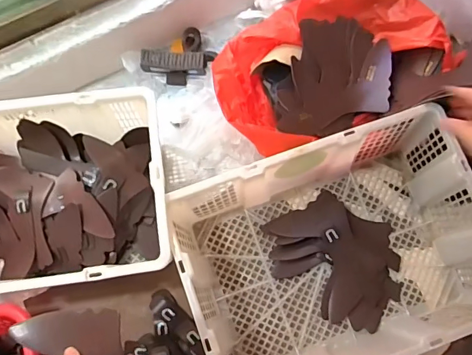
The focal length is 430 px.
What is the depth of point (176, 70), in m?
0.814
